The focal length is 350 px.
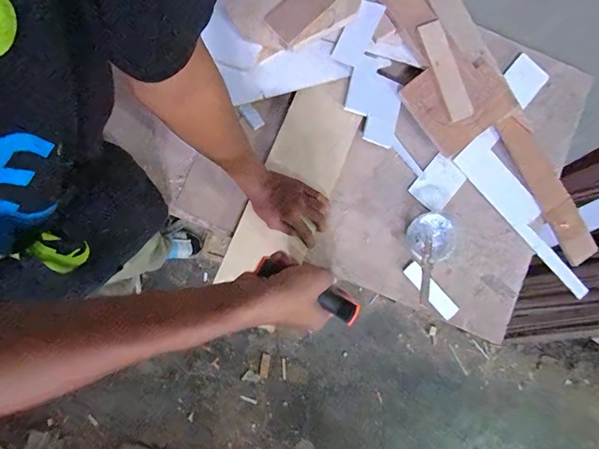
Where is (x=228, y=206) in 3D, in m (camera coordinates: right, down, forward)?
(-0.129, -0.033, 0.627)

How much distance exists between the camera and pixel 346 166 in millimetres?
651

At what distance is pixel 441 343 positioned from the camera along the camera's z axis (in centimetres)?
142.8

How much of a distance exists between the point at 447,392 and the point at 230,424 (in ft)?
2.796

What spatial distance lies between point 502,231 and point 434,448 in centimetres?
107.9

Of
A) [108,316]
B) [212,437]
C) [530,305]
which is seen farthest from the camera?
[212,437]

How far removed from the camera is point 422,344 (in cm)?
142.2

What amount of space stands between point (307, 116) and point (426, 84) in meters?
0.216

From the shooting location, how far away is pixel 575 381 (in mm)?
1411

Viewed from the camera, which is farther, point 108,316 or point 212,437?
point 212,437

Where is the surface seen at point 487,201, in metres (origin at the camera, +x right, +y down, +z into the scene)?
(0.347, -0.043, 0.666)

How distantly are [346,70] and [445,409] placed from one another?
1340 mm

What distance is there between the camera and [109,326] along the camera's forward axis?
270 millimetres

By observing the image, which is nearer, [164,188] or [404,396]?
[164,188]

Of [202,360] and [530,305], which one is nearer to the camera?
[530,305]

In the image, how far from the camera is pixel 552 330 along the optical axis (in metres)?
1.159

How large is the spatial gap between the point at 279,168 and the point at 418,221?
0.888 feet

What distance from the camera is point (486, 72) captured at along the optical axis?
638 mm

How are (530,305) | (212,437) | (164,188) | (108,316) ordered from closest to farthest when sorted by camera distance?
(108,316) → (164,188) → (530,305) → (212,437)

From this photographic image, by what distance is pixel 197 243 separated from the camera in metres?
0.603

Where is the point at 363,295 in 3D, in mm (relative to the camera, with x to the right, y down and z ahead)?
(258, 289, 1444)

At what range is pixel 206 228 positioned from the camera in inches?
24.48

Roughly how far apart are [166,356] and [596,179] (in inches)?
59.24
